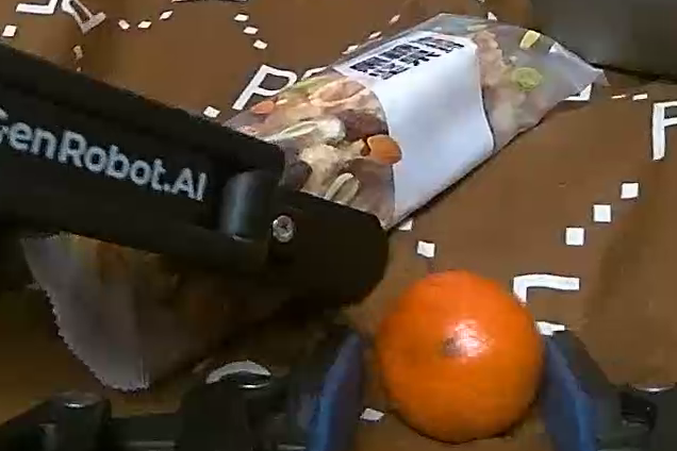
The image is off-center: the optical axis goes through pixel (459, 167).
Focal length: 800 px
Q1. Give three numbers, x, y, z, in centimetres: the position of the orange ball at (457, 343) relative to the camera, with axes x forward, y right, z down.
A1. (12.2, 0.1, 2.8)

